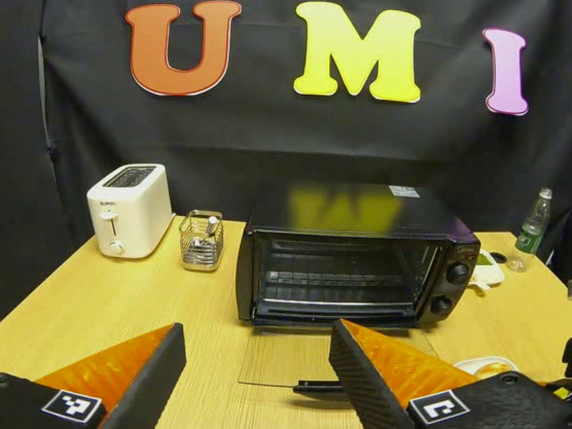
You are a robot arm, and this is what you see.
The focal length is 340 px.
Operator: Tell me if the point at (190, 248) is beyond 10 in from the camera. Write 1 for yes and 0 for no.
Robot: 1
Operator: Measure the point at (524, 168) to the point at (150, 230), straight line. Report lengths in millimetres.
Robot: 1064 mm
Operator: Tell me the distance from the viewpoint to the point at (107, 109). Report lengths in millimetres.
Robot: 753 mm
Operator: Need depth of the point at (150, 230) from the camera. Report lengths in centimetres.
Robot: 63 cm
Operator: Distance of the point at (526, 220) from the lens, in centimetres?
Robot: 60 cm
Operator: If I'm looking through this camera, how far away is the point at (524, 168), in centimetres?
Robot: 83 cm
